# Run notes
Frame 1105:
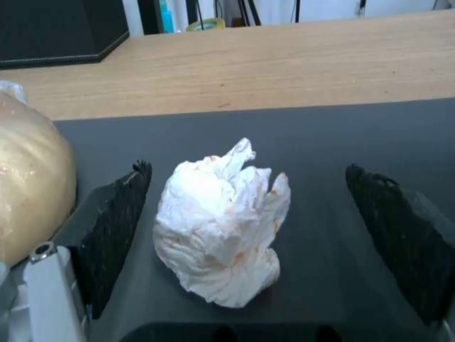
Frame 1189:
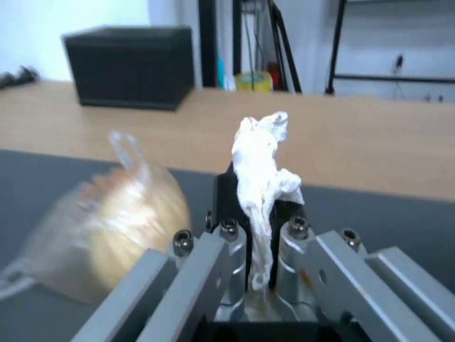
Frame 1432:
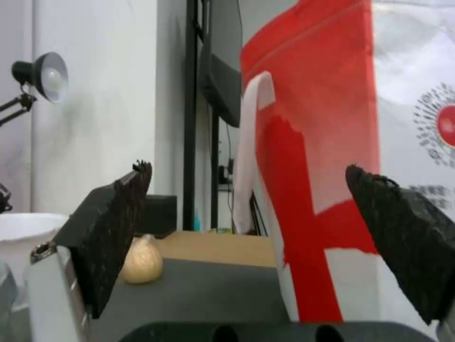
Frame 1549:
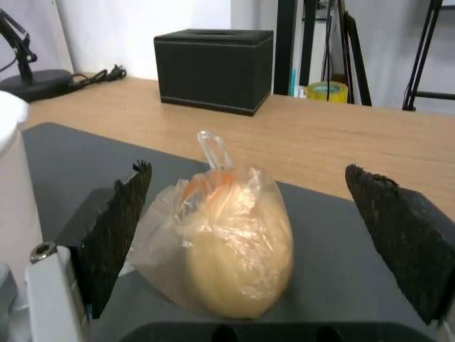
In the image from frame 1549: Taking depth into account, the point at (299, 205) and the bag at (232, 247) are 11.0 centimeters apart.
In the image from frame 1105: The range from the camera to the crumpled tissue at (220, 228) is 9.2 centimeters.
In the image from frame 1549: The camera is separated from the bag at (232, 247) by 14.1 centimeters.
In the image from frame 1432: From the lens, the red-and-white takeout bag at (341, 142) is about 17.5 centimeters away.
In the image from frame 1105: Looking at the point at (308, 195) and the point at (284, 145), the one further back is the point at (284, 145).
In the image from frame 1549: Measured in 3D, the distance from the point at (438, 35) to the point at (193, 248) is 265.9 centimeters.
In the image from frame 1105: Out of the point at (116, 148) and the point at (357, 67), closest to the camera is the point at (116, 148).
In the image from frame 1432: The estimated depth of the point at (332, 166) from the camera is 17.9 centimeters.
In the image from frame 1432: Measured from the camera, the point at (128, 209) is 9.9 centimeters away.
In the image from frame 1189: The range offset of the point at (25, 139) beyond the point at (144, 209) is 19.5 centimeters.
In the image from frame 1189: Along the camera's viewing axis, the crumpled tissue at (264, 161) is 11.7 centimeters out.
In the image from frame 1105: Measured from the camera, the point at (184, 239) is 9.5 centimeters away.
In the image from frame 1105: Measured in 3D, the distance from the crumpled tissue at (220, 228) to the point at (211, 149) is 9.3 centimeters.
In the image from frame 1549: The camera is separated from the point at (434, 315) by 7.3 centimeters.
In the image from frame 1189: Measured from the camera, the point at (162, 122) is 39.0 centimeters away.
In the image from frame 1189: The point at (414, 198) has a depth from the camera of 23.9 centimeters.
